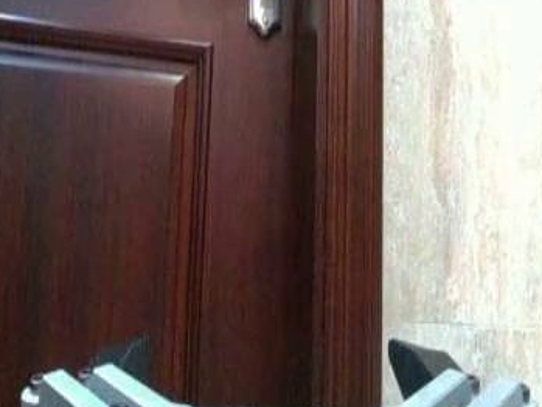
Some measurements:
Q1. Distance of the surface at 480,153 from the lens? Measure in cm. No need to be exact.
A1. Approx. 64 centimeters

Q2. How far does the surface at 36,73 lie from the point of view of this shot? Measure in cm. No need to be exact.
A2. Approx. 62 centimeters

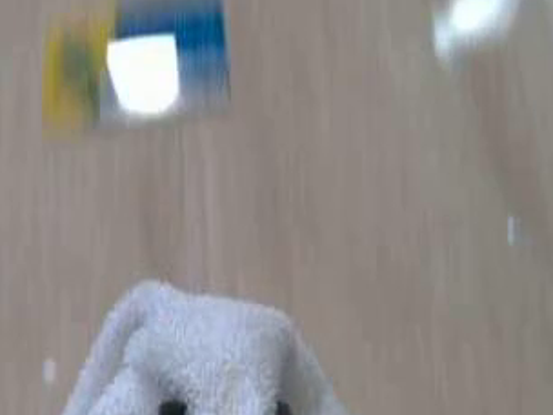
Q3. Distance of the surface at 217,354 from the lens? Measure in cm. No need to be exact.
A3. Approx. 20 centimeters

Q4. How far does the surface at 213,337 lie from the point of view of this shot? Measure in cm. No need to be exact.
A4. Approx. 20 centimeters

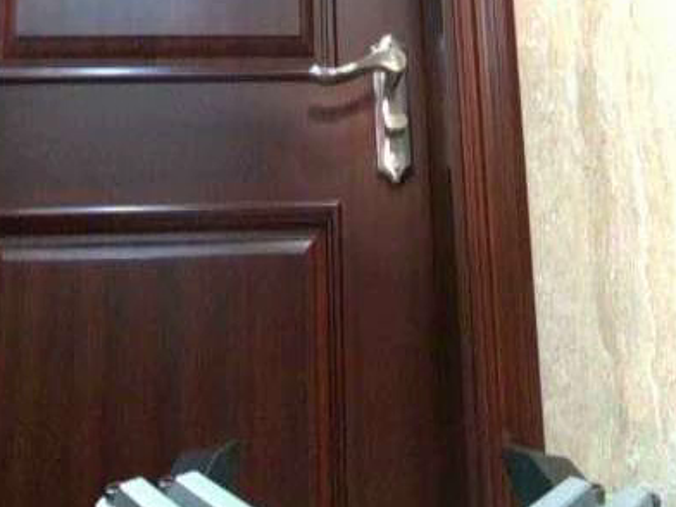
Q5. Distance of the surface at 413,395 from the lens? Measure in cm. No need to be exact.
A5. Approx. 67 centimeters

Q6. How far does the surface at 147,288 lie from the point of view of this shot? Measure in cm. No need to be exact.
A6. Approx. 67 centimeters

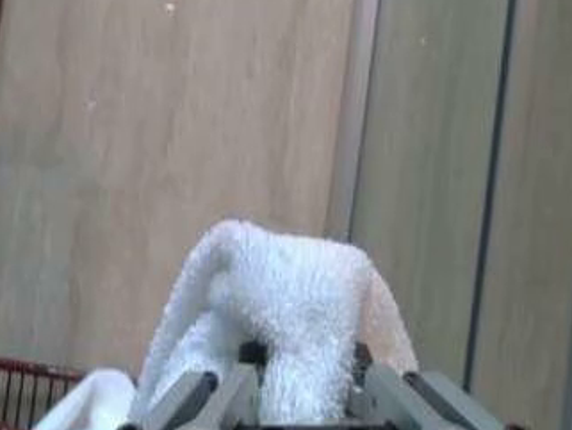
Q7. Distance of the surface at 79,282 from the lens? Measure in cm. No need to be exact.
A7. Approx. 81 centimeters

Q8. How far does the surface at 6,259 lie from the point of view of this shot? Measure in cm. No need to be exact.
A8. Approx. 79 centimeters

